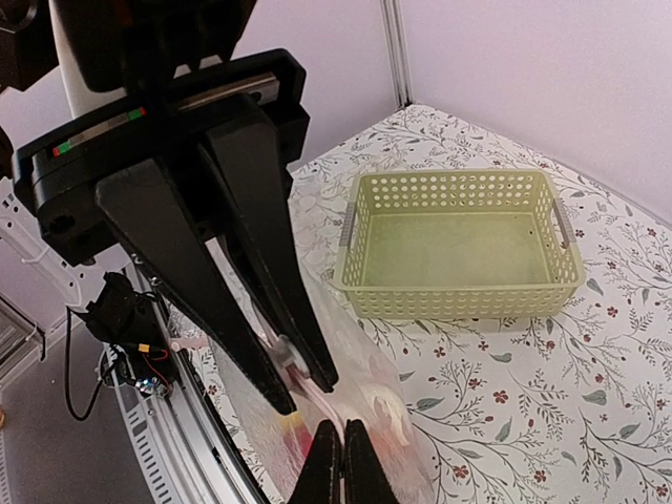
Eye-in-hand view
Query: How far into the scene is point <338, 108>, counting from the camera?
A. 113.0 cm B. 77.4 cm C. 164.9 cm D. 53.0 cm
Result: B.
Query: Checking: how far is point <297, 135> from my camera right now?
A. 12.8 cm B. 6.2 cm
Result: A.
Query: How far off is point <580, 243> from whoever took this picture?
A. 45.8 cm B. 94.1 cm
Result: A.
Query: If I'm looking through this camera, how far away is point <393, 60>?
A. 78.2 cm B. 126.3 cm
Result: A.
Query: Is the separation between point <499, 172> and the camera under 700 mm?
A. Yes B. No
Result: A.
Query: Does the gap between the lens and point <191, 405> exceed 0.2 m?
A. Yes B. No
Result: A.
